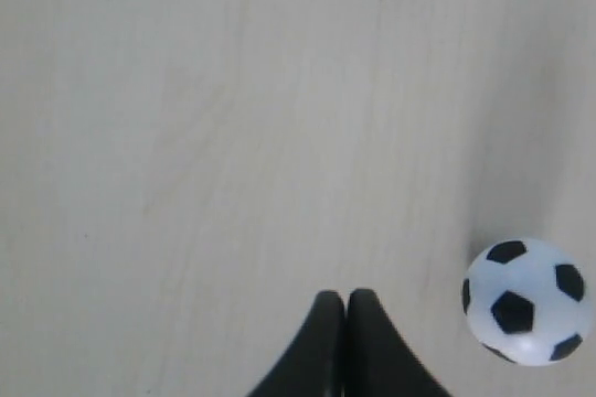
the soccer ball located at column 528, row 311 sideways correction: right: 4.5 cm
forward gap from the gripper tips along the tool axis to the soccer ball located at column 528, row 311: 1.7 cm
